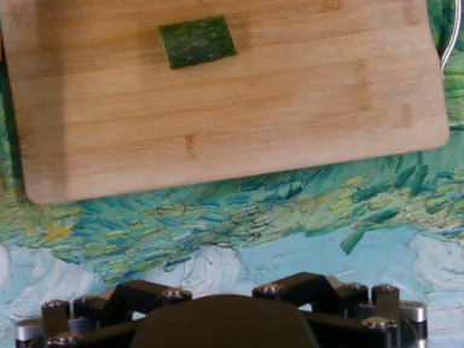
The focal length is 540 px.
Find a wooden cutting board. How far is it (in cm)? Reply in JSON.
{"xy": [325, 96], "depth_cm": 43.3}
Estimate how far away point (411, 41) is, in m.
0.43
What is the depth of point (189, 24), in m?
0.41
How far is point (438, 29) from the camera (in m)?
0.45
